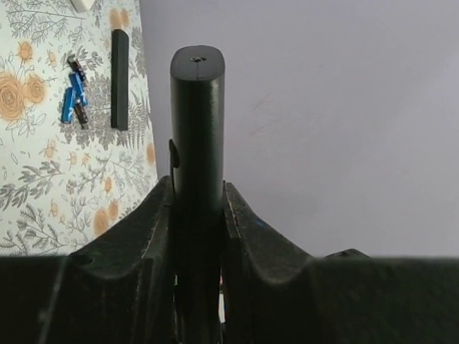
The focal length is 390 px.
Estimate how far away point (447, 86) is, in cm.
65.9
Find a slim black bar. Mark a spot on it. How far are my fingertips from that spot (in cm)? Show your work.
Where the fingertips would meet: pixel (198, 188), depth ≈ 14.9 cm
Slim black bar: pixel (120, 37), depth ≈ 59.3 cm
Forward = object depth - fingertip depth = 59.3 - 14.9 = 44.4 cm
Right of the fingertips ≈ -12.2 cm
Down from the fingertips ≈ -17.4 cm
Total distance = √(forward² + right² + down²) = √(44.4² + (-12.2)² + (-17.4)²) = 49.2 cm
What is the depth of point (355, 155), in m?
0.712
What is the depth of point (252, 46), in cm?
72.0
